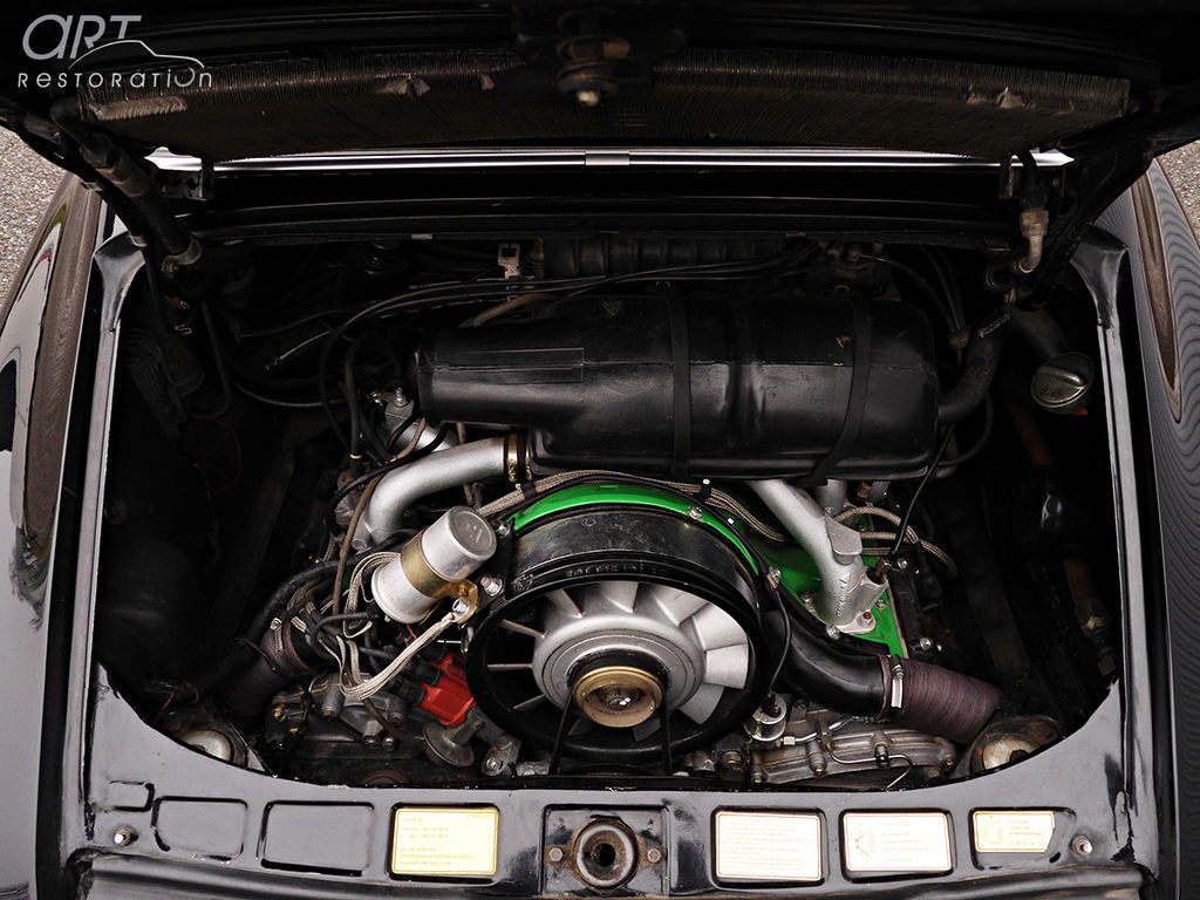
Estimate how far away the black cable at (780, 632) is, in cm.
93.3
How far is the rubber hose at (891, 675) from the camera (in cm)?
98.1
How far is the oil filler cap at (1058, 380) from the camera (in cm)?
100.0
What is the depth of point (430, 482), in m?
0.963
